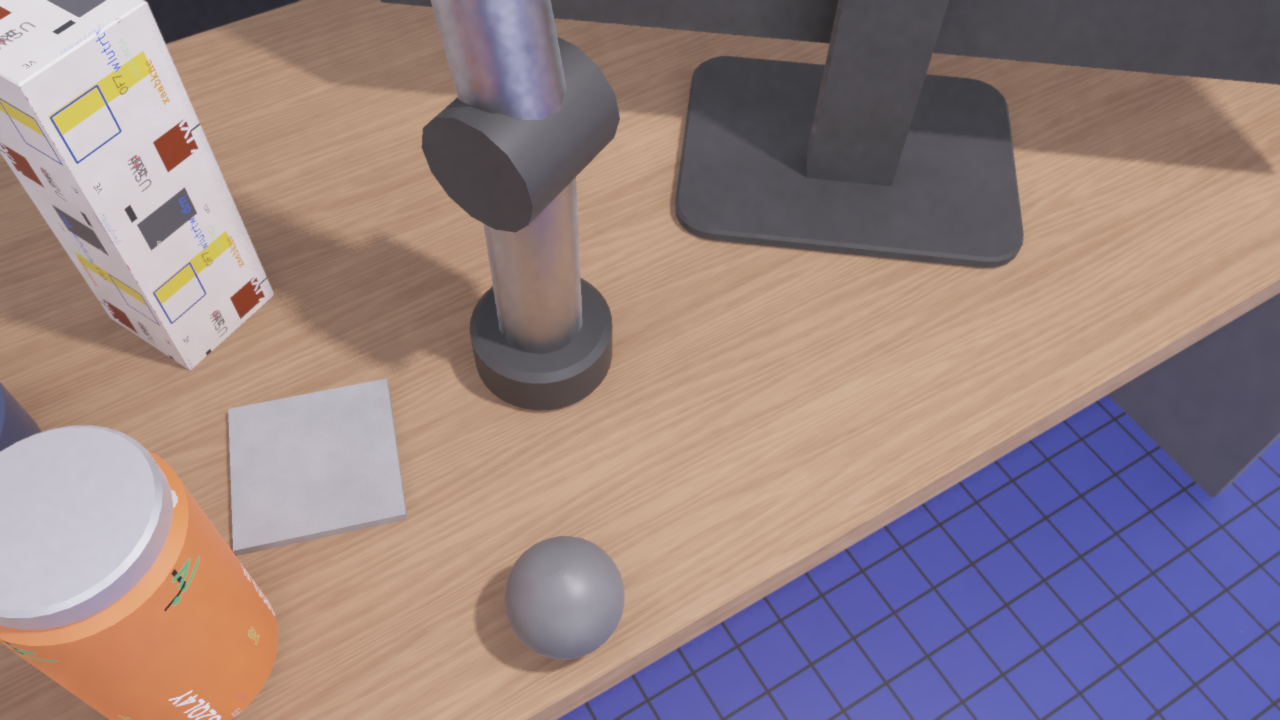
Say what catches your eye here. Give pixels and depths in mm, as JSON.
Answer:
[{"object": "box", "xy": [125, 171], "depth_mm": 487}, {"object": "monitor", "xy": [871, 104], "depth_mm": 619}]

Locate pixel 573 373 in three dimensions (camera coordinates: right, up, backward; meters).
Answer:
(-0.036, -0.007, -0.557)

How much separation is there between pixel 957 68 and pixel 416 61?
0.39 metres

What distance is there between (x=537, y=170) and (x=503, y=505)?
19.7 cm

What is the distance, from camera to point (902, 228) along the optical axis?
651 millimetres

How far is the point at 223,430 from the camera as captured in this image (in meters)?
0.57

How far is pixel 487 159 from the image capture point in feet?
1.41

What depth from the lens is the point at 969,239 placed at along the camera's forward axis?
0.65m

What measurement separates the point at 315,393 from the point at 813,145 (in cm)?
33.5

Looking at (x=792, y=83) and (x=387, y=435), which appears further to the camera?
(x=792, y=83)

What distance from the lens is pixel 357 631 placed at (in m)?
0.51

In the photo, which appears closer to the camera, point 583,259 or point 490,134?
point 490,134

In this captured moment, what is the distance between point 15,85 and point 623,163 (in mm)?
363

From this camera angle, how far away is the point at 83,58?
17.33 inches

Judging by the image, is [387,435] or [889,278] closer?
[387,435]

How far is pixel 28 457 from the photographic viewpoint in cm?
38.5

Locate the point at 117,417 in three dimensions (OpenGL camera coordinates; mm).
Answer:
(-288, -32, -573)

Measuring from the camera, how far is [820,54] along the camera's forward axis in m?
0.76
